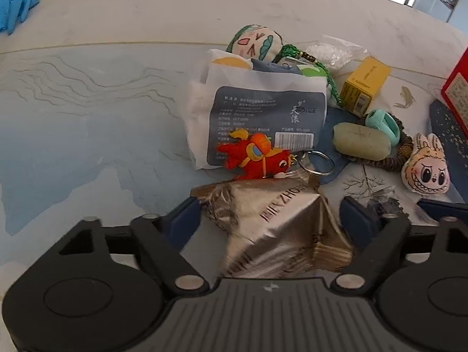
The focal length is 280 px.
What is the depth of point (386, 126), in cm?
22.8
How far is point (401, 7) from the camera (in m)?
0.531
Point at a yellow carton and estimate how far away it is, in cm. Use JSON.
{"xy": [363, 83], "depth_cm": 25.0}
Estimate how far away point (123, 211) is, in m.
0.166
